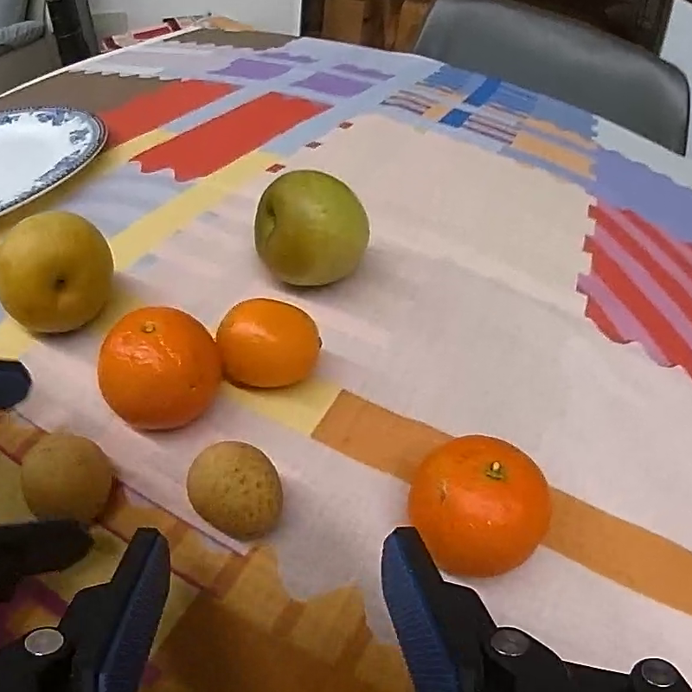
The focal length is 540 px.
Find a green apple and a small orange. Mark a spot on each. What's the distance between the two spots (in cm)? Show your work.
Green apple: at (312, 224), depth ≈ 19.6 cm
Small orange: at (159, 361), depth ≈ 15.6 cm
Difference across the image ≈ 7.3 cm
Depth difference = 19.6 − 15.6 = 4.0 cm
Total distance = √(difference across the image² + depth difference²) = √(7.3² + 4.0²) = 8.3 cm
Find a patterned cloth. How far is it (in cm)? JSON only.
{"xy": [562, 286], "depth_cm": 24.1}
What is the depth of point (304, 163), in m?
0.310
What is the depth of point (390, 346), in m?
0.206
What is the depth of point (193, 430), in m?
0.177
